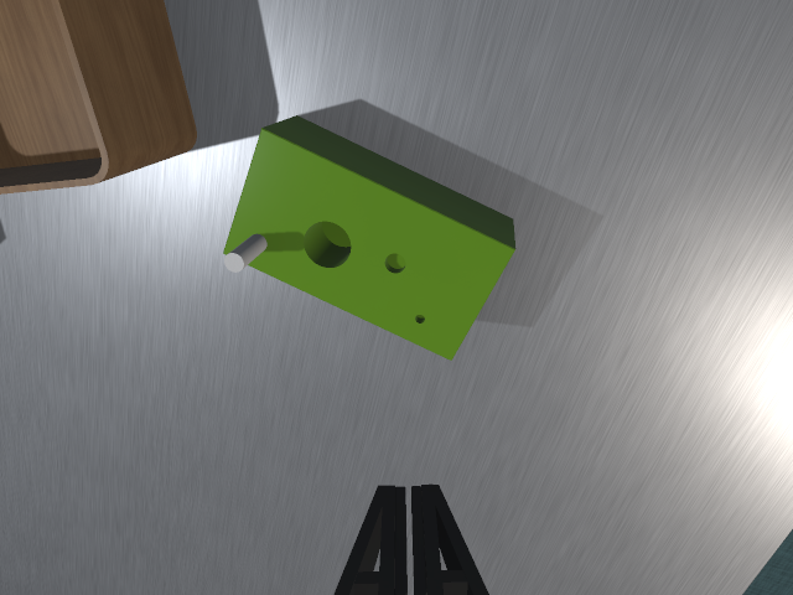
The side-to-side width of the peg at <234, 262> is 1.0 cm.
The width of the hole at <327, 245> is 2.4 cm.
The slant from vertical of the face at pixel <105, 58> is 0°.
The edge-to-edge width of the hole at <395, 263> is 1.0 cm.
